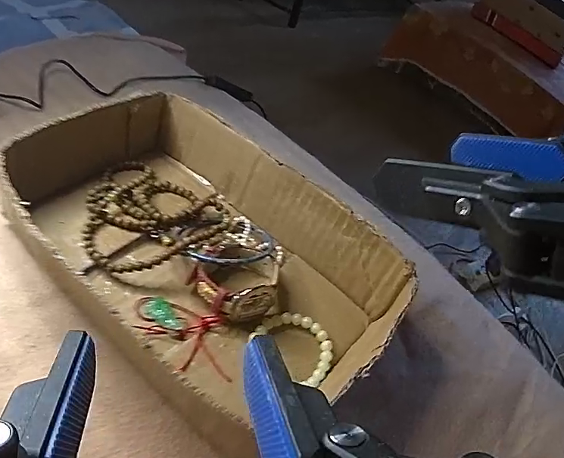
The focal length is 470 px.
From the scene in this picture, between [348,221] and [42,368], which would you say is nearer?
[42,368]

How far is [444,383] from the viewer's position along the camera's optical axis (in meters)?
0.331

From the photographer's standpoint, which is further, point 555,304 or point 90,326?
point 555,304

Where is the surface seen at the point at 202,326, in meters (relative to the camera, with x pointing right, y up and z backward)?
(-0.049, -0.062, -0.288)

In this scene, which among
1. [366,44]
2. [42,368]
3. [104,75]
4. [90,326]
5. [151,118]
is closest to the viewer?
[42,368]

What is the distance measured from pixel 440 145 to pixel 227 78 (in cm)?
67.9

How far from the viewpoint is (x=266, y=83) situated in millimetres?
1337

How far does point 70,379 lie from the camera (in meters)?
0.092

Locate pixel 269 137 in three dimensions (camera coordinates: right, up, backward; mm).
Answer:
(-12, 99, -499)

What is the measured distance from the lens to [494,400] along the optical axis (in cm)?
33.4

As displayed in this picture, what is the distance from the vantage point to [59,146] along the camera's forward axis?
0.314m

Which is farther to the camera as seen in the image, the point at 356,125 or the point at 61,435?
the point at 356,125

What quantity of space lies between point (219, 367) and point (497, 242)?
8.15 inches

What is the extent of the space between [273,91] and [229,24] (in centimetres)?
50.2

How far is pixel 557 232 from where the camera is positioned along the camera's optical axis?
0.291 ft

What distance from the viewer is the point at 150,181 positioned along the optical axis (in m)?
0.369

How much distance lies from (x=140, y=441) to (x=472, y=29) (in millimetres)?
1698

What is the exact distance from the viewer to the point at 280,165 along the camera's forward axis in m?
0.349

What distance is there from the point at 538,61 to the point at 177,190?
1.698m

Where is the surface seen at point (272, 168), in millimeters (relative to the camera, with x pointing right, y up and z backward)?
(-6, 46, -354)

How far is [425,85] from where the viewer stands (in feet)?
5.284

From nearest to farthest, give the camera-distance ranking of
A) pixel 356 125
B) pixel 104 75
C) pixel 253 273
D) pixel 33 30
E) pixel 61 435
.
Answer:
pixel 61 435 < pixel 253 273 < pixel 104 75 < pixel 33 30 < pixel 356 125
